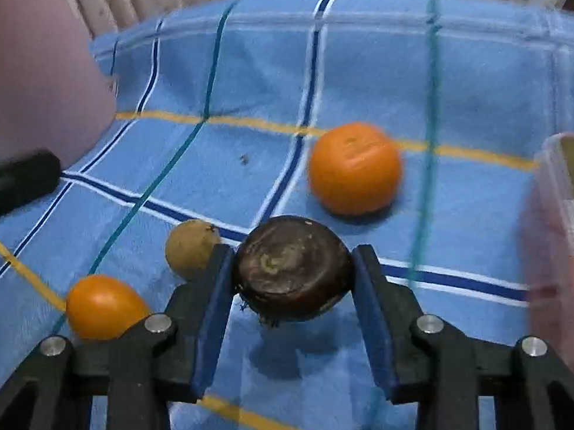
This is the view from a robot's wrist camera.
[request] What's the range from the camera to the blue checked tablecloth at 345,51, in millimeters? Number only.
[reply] 222
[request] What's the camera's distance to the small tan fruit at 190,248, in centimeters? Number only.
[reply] 15.4
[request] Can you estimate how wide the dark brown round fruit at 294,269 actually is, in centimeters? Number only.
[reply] 3.7
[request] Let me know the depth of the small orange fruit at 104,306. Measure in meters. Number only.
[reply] 0.126
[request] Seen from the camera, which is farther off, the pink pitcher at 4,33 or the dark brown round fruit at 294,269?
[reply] pink pitcher
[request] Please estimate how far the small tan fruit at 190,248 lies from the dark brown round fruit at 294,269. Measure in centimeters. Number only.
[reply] 6.5
